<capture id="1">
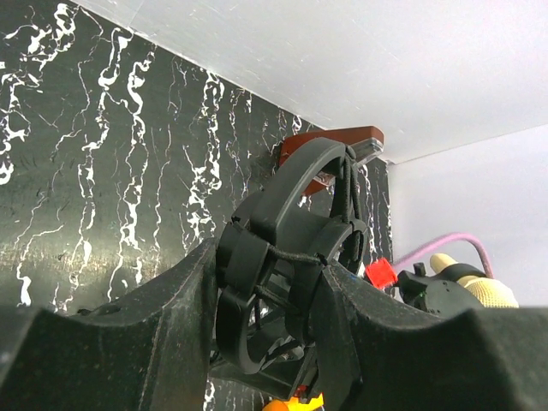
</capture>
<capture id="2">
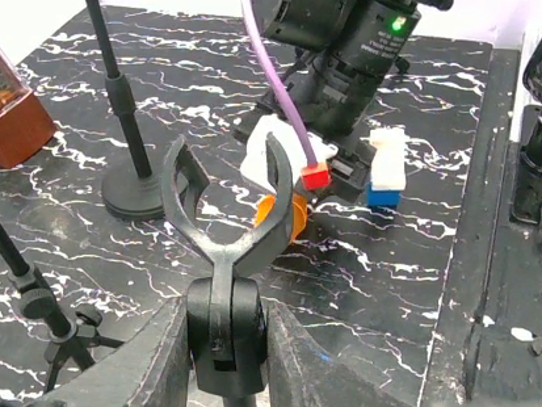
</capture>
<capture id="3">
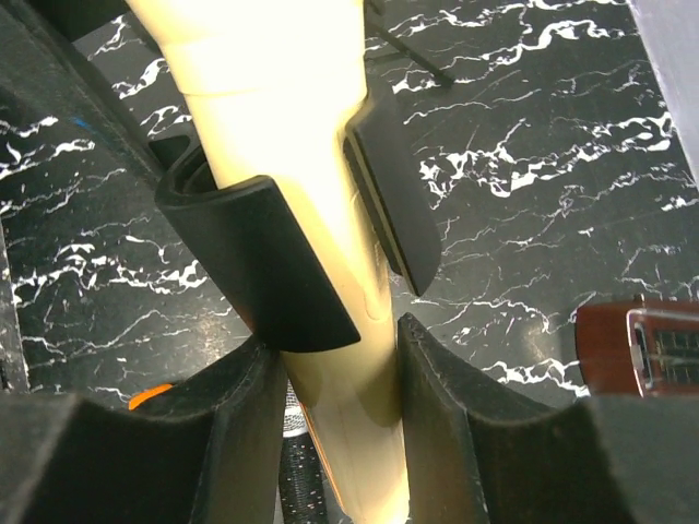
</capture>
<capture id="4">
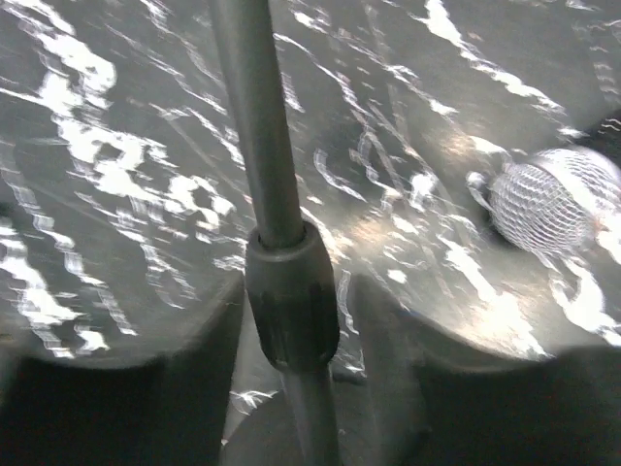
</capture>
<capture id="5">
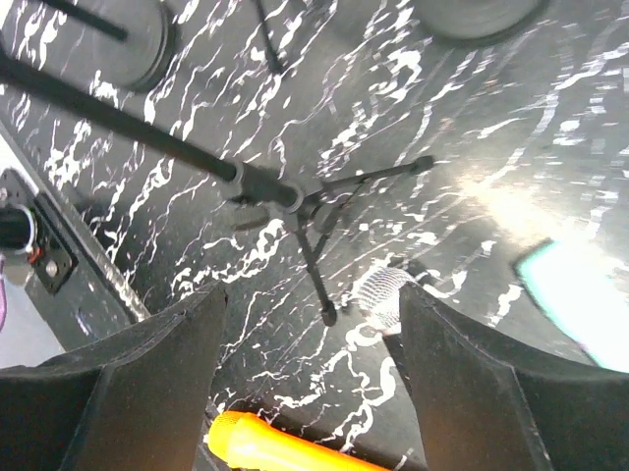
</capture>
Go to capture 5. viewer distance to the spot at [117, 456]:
7.1 centimetres
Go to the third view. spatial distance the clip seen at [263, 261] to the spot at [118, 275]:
39.0 centimetres
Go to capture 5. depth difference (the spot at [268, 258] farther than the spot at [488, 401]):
31.4 centimetres
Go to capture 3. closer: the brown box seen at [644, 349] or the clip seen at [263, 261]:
the clip
